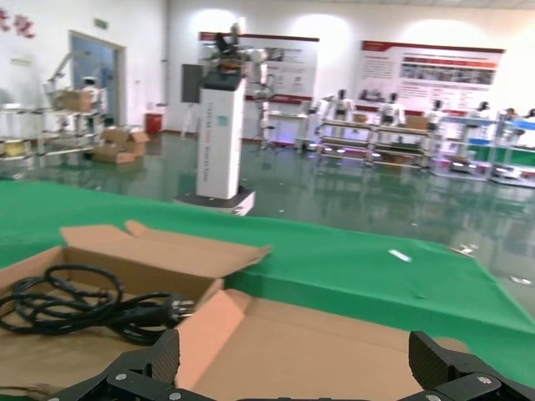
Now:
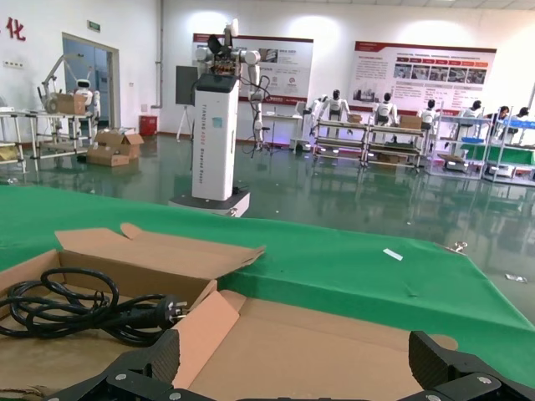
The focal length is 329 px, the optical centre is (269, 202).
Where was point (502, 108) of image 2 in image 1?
[508, 109]
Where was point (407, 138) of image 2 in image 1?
[413, 138]
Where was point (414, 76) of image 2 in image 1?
[420, 76]
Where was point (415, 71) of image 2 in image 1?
[422, 71]
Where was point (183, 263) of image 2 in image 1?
[187, 261]
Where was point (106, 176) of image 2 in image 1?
[111, 173]
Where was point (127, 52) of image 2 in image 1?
[133, 50]
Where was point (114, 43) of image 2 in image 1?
[120, 40]
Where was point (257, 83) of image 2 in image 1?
[262, 82]
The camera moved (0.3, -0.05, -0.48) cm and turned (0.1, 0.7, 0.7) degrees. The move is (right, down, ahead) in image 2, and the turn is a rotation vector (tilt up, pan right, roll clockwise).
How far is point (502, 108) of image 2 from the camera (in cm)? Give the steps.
In image 1: (508, 109)
Lens distortion: small
Corrected for the turn = (508, 109) rotated by (-0.1, -0.7, -0.7) degrees = (501, 108)
Parallax in x = 501 - 502 = -1 px, too small to triangulate
Depth ≈ 515.2 cm
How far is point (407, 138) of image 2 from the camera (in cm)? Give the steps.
In image 1: (413, 138)
Lens distortion: small
Corrected for the turn = (413, 138) rotated by (-0.1, -0.7, -0.7) degrees = (407, 137)
Parallax in y = 137 - 138 = -1 px, too small to triangulate
Depth ≈ 558.0 cm
